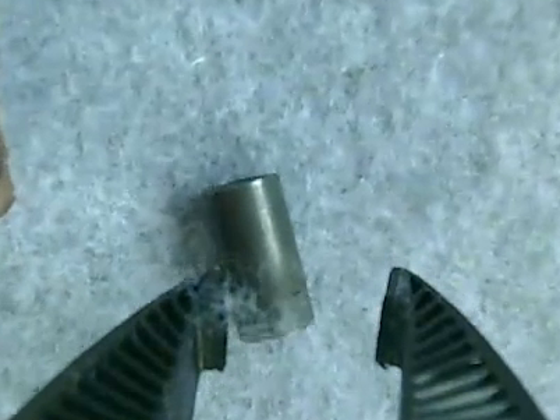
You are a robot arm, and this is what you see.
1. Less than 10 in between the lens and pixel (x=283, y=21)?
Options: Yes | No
Yes
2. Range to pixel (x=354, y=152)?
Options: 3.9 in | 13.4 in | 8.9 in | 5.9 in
5.9 in
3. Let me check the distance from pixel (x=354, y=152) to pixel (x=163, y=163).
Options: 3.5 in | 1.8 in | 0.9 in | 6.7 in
1.8 in
